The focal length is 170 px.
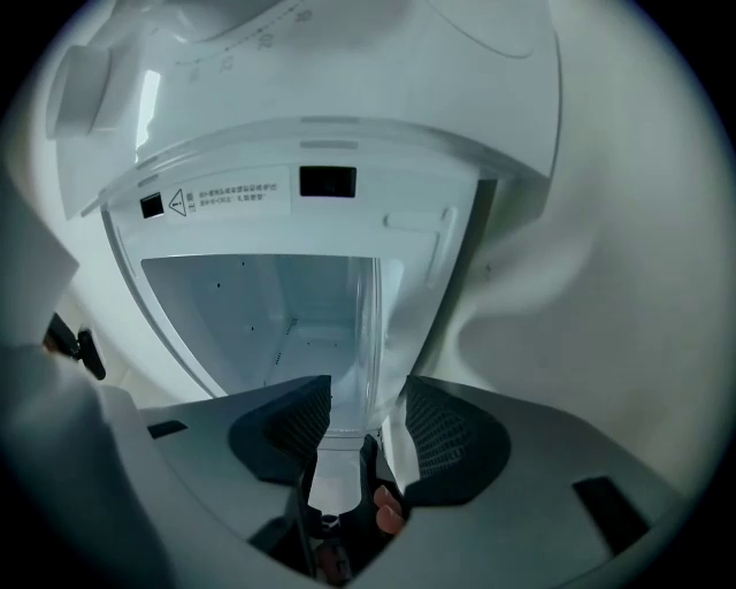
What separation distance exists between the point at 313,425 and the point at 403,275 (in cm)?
9.2

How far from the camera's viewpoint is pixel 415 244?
0.078 m

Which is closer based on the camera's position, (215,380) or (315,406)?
(315,406)

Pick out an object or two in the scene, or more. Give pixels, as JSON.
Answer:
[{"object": "plate", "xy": [366, 328]}]

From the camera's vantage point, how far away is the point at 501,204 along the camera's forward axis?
70mm

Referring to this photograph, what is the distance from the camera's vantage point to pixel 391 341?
0.116 m

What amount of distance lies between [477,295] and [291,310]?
41.7 cm

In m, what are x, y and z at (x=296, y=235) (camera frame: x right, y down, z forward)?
(-0.031, -0.025, 0.071)

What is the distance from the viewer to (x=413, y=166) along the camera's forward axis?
0.057 meters

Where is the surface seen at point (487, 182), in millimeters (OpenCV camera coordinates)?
(67, -61, 77)

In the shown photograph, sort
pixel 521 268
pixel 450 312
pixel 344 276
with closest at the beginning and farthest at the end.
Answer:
pixel 521 268 → pixel 450 312 → pixel 344 276

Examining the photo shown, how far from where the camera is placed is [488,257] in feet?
0.272

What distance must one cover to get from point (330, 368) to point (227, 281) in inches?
9.95

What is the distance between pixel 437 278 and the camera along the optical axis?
0.295 ft

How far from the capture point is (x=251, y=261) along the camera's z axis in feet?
0.859

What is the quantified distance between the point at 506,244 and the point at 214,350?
279 mm

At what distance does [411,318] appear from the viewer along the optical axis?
10.6cm
